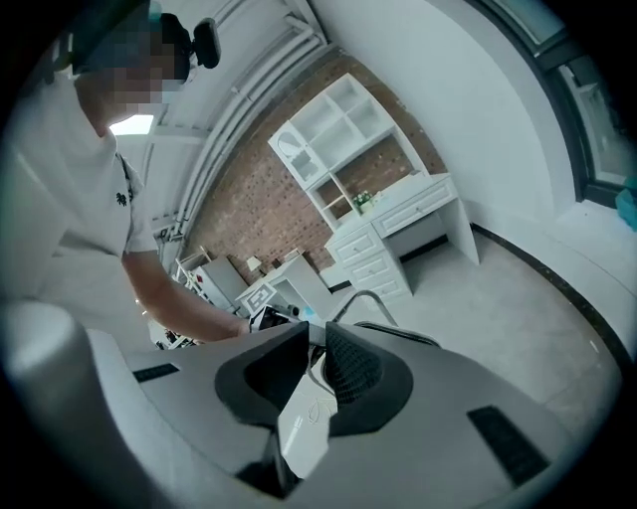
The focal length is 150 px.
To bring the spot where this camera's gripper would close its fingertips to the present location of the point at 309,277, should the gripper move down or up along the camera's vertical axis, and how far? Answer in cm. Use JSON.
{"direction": "down", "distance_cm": 24.0}

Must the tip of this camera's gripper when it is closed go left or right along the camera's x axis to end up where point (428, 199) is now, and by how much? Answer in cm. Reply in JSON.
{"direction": "right", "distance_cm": 69.1}

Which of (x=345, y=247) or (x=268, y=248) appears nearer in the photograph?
(x=345, y=247)

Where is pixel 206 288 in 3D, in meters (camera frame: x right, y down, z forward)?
(-1.992, 0.620, 2.261)

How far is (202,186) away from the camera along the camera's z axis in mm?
1893

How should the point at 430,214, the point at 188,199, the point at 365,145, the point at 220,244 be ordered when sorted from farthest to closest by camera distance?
the point at 220,244 → the point at 188,199 → the point at 430,214 → the point at 365,145

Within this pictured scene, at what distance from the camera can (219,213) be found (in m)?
2.22

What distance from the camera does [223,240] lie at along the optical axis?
2.44 meters

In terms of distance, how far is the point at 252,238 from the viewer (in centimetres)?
220.8

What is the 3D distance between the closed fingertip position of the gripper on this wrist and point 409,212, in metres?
1.00

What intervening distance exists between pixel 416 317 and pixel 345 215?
1156mm

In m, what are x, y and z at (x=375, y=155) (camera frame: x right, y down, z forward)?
(0.564, -0.979, 1.281)

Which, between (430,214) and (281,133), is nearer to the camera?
(281,133)

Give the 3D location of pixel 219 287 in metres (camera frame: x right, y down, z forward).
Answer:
(-1.647, 0.563, 2.189)

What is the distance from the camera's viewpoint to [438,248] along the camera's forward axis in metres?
1.34

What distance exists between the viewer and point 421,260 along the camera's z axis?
1.38 meters

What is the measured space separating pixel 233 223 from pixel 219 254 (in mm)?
901

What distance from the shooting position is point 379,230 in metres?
0.96

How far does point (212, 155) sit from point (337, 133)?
161.9 centimetres

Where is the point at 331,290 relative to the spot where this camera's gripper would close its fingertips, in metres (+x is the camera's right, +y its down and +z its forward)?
(0.190, 0.469, 1.968)

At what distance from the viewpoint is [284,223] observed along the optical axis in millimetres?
1931

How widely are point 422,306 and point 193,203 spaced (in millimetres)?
3305

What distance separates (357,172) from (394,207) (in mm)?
760

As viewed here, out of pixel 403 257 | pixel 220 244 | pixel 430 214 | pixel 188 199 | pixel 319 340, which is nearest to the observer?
pixel 319 340

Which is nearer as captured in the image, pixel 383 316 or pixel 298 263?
pixel 383 316

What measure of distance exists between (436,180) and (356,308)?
4.220 ft

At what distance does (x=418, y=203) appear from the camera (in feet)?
2.68
